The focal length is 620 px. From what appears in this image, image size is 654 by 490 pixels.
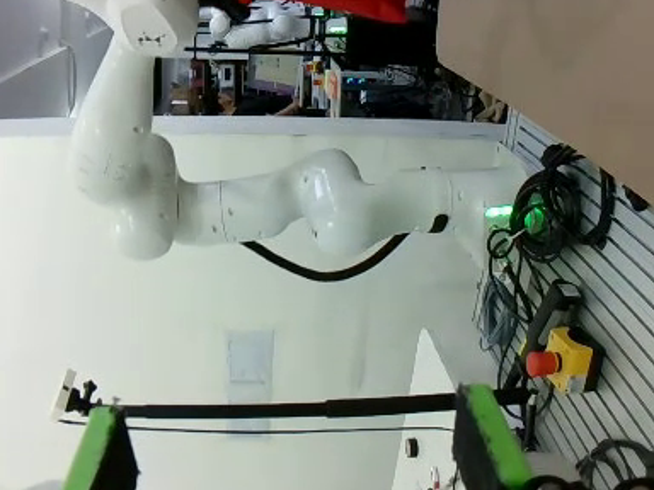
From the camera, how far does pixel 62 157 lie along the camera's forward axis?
1790 mm

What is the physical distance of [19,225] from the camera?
1.858m

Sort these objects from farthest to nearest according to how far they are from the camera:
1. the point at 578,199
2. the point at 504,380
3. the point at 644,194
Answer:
the point at 504,380 → the point at 578,199 → the point at 644,194

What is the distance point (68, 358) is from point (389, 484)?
4.758 ft

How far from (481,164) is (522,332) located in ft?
4.011

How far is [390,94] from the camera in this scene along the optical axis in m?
3.847

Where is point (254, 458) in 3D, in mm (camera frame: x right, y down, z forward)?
(-294, 886, 2420)

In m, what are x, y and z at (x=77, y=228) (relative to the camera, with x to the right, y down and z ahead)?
(-0.812, -0.048, 1.884)

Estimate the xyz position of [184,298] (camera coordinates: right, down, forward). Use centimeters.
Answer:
(-47.8, 18.3, 202.1)

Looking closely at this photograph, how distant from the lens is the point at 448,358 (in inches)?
48.57

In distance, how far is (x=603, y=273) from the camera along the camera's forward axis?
831 millimetres

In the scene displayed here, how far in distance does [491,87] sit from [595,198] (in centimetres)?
22.8

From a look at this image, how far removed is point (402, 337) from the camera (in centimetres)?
218.1

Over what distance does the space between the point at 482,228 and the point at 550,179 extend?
162 mm

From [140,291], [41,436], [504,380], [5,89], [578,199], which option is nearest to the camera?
[578,199]

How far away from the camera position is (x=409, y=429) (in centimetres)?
143.8

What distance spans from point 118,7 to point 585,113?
0.510 metres

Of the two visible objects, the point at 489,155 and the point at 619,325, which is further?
the point at 489,155

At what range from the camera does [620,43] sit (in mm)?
541

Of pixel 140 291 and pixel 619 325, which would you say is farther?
pixel 140 291

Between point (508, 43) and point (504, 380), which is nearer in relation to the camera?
point (508, 43)

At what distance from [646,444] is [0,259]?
196.5 cm

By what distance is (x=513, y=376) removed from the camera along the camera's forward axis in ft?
3.354
